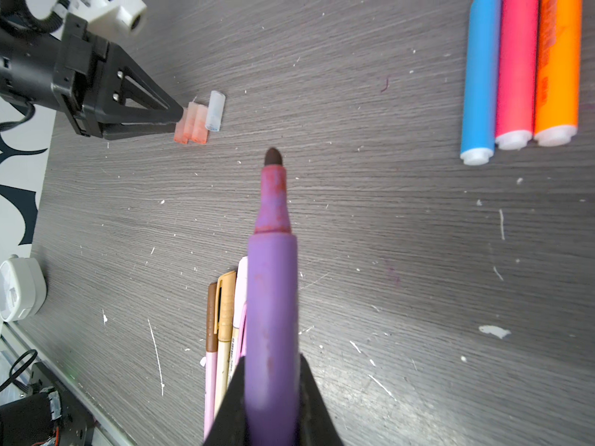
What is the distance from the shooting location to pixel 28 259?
1.340 feet

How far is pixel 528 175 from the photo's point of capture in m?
0.156

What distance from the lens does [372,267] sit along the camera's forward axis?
184 millimetres

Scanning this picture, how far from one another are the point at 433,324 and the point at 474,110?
0.404 feet

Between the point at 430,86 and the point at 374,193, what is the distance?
0.077 meters

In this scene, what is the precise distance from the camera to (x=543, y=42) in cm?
15.2

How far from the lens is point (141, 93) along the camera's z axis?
263mm

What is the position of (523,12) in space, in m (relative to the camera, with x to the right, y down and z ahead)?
(0.124, -0.110, 0.154)

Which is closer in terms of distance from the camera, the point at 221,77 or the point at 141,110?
the point at 141,110

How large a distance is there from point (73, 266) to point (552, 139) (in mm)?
560

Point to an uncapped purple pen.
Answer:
(273,289)

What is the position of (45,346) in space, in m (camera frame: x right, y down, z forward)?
(-0.436, 0.201, 0.387)

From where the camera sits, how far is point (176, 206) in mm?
281

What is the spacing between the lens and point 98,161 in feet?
1.232

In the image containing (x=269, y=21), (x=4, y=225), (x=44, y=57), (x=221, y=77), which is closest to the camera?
(x=44, y=57)

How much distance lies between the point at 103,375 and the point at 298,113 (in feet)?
1.277

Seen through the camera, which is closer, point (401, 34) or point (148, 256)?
point (401, 34)

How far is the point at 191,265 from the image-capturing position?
260 mm
